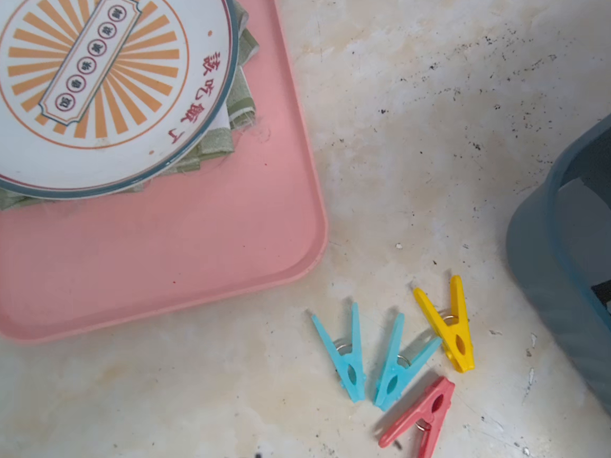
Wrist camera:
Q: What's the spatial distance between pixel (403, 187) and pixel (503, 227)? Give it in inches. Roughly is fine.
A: approx 3 in
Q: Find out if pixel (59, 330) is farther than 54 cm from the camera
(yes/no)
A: no
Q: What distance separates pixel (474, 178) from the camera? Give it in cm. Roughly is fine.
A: Depth: 25 cm.
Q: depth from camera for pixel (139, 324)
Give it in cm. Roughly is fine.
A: The depth is 22 cm.
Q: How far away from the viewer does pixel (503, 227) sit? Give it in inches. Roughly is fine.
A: Somewhere near 9 in.
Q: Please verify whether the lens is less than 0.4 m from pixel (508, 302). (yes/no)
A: yes
